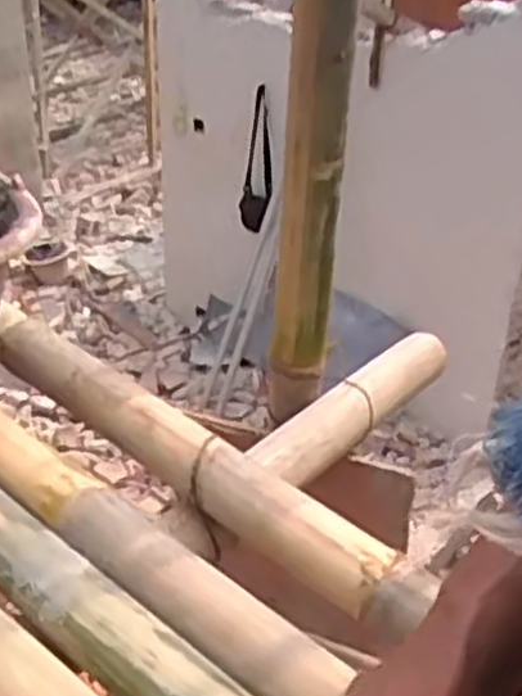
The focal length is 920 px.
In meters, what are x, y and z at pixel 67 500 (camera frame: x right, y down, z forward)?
(-0.146, 0.115, 0.690)

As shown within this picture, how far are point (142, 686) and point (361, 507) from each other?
42.2 centimetres

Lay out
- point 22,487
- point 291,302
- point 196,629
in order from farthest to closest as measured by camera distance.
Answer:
point 291,302
point 22,487
point 196,629

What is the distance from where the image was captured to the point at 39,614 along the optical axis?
62.4cm

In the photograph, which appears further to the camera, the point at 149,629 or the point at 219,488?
the point at 219,488

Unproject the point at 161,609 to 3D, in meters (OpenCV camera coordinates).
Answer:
(-0.069, 0.181, 0.634)

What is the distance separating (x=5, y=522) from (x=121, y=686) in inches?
6.69

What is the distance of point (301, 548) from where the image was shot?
0.692 metres

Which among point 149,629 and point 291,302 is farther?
point 291,302

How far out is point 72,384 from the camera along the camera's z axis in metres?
0.851

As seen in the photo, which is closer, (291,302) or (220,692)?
(220,692)

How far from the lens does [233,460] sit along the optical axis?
2.492 feet

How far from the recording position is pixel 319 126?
79.7 cm

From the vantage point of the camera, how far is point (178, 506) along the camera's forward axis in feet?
2.488

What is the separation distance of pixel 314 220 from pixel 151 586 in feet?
1.229

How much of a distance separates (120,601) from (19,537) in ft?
0.325

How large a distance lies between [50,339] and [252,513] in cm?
29.6

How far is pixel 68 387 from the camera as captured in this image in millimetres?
851

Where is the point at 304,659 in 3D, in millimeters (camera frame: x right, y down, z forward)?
(28, 201, 592)

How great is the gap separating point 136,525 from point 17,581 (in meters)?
0.093

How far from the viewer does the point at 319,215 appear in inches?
33.41

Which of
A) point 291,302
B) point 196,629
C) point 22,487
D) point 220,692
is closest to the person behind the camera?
point 220,692

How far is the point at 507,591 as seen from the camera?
357 millimetres
